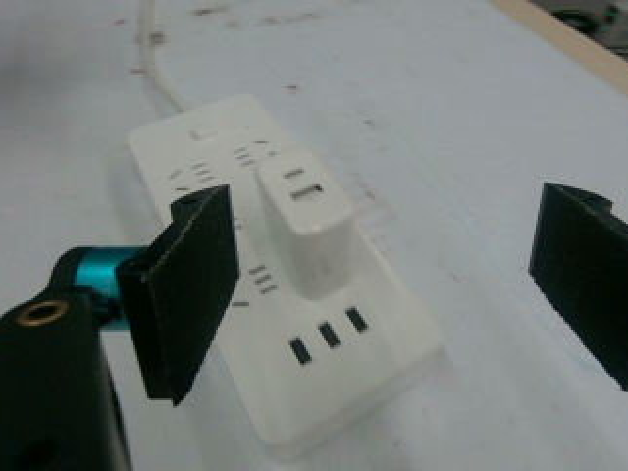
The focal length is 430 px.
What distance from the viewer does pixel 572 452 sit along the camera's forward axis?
173 millimetres

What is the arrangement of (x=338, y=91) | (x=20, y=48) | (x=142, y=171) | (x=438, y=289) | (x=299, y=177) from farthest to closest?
(x=20, y=48)
(x=338, y=91)
(x=142, y=171)
(x=438, y=289)
(x=299, y=177)

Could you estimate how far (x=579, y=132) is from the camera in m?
0.299

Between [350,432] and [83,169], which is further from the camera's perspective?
[83,169]

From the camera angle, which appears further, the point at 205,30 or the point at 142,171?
the point at 205,30

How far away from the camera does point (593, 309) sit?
3.31 inches

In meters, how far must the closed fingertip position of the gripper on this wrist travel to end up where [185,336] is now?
0.052

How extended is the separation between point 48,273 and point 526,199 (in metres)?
0.286

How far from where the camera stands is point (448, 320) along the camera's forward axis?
214 millimetres

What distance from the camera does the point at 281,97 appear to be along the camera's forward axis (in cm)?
34.2

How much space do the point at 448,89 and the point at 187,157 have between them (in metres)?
0.214

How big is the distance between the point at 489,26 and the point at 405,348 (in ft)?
1.198

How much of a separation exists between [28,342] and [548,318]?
8.67 inches

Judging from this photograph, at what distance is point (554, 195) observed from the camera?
9.7cm

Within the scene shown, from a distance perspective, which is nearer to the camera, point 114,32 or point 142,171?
point 142,171

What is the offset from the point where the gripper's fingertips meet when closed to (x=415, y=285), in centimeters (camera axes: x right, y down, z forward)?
(3.7, 2.1, 11.7)

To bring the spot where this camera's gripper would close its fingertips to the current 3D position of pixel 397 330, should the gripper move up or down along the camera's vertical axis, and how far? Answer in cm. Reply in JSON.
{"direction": "down", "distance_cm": 3.4}

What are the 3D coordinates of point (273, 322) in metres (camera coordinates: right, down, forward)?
(-0.017, 0.038, 0.188)

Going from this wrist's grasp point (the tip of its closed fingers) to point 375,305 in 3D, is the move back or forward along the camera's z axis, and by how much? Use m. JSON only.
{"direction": "forward", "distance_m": 0.078}

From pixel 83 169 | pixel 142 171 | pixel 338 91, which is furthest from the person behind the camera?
pixel 338 91

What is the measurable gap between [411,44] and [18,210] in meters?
0.335

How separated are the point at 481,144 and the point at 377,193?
0.299 feet

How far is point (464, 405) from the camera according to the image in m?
0.188

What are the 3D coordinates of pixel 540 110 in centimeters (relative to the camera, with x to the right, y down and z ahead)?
(17.7, -9.7, 31.7)

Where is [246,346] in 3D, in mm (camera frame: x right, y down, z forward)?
(-28, 46, 182)

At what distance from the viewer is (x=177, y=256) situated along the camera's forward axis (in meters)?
0.084

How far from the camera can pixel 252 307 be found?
0.193 m
